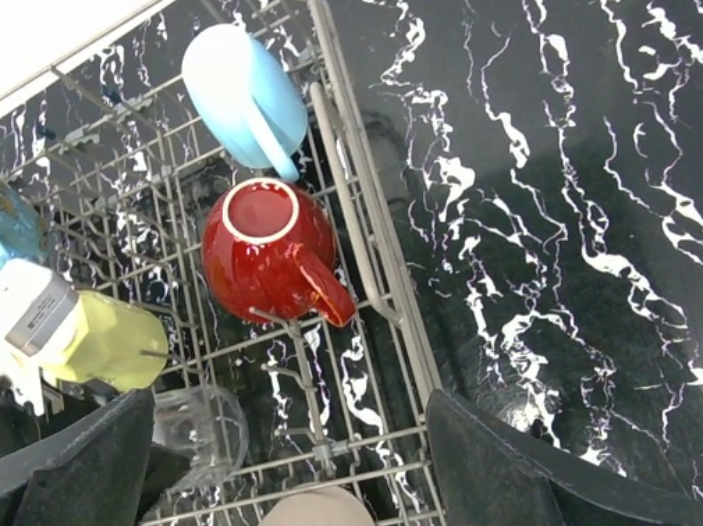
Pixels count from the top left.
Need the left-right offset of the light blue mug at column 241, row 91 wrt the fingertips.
3.7 cm left
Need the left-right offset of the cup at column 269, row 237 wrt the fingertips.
1.6 cm left
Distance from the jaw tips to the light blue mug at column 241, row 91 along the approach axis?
31.9 cm
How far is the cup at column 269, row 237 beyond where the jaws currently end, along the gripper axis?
21.9 cm
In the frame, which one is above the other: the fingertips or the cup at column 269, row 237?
the cup at column 269, row 237
